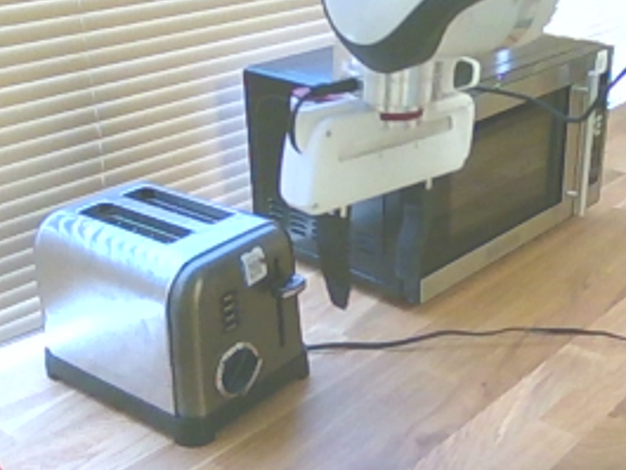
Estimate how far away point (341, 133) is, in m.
0.725
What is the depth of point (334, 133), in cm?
71.9
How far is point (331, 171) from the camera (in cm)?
73.1
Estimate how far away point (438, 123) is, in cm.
81.2
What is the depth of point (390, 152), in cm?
77.5
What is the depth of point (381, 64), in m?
0.612
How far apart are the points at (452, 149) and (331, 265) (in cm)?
15.0
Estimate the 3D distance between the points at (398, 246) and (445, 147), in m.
0.102
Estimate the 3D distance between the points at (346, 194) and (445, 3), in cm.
22.2
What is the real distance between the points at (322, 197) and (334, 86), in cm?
8.4
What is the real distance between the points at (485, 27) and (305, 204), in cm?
19.4
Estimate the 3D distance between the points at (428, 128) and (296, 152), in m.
0.138
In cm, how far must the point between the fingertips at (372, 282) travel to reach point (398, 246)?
4.6
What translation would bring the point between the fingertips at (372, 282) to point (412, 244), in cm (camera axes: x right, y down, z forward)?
3.6, -3.4, 1.0
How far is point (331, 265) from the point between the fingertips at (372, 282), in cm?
6.1
